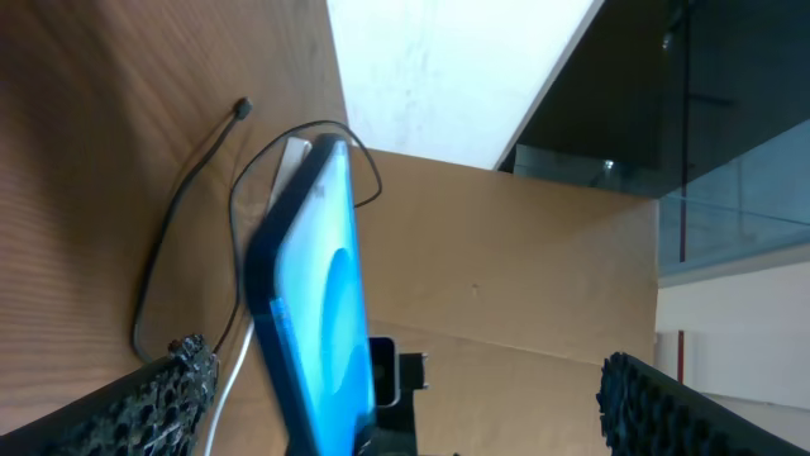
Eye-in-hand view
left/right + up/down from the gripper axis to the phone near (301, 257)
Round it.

Left by 0.02 m and up by 0.03 m.

